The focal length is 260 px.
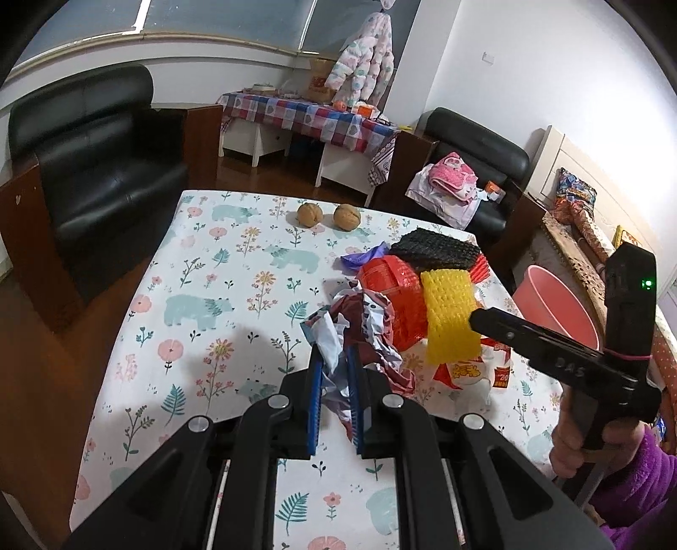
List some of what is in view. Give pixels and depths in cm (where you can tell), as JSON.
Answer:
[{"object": "black armchair", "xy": [97, 169]}, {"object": "crumpled red-and-white wrapper", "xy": [368, 322], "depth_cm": 13.5}, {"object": "flowered table", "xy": [203, 271], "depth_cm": 25.0}, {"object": "purple scrap", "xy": [360, 258]}, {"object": "pink bucket", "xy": [559, 313], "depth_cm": 43.0}, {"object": "red mesh bag", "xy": [394, 292]}]

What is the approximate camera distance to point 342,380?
107 mm

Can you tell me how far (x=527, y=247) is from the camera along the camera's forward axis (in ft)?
3.91

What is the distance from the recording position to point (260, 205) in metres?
0.36

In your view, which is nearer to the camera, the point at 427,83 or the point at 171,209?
the point at 171,209

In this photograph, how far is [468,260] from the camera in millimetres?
288

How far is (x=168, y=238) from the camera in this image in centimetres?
26.3

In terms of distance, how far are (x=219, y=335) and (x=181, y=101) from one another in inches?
70.76

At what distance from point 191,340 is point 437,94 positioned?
2.18 metres

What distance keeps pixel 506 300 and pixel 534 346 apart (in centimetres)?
26.4

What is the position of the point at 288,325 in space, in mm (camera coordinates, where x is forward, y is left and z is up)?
(234, 43, -35)

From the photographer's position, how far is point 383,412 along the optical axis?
2.78 inches

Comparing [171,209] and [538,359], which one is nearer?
[538,359]

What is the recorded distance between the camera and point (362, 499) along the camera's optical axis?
0.14 meters

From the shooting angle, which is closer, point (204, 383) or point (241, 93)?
point (204, 383)

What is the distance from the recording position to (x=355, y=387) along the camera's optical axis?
84 mm

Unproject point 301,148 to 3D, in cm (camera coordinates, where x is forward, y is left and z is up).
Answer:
(194.8, 29.1, 115.9)

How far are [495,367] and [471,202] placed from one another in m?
1.26
